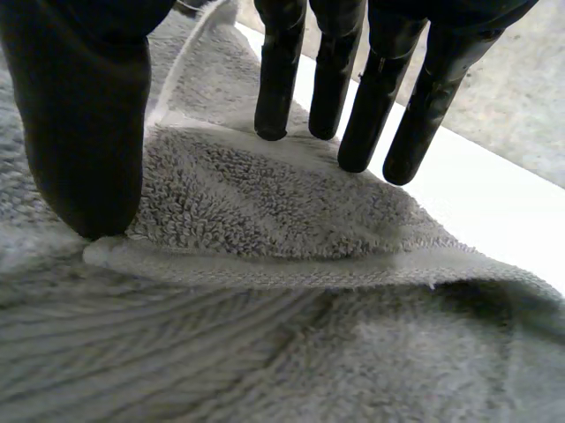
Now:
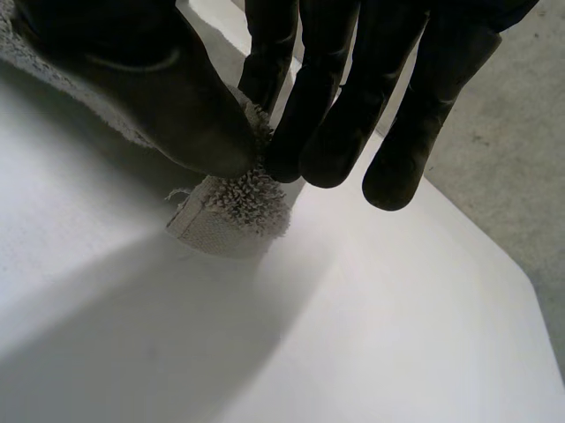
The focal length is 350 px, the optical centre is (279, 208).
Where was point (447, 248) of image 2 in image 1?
out of view
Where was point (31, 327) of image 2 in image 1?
out of view
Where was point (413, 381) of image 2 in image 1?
out of view
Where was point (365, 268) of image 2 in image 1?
out of view
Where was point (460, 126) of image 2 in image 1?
out of view
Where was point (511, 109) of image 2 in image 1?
out of view
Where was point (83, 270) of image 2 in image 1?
out of view
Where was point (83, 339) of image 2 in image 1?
out of view
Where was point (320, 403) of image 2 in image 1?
out of view
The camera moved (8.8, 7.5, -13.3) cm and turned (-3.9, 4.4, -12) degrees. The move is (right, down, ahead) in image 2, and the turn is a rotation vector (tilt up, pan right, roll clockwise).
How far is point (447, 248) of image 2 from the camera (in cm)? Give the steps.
Match in image 1: out of view, so can't triangulate
Estimated depth ≈ 46.3 cm
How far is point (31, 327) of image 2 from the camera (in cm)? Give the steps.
Match in image 1: out of view, so can't triangulate
Estimated depth ≈ 13.6 cm
